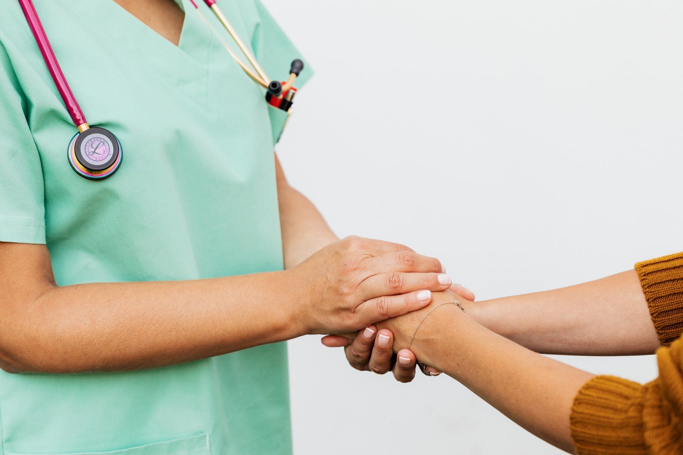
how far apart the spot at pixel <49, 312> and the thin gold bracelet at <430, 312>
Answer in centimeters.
28
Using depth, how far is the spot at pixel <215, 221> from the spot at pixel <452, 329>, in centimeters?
20
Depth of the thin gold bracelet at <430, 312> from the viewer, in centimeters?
71
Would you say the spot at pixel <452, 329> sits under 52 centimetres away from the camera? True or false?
False
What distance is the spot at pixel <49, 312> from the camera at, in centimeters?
61
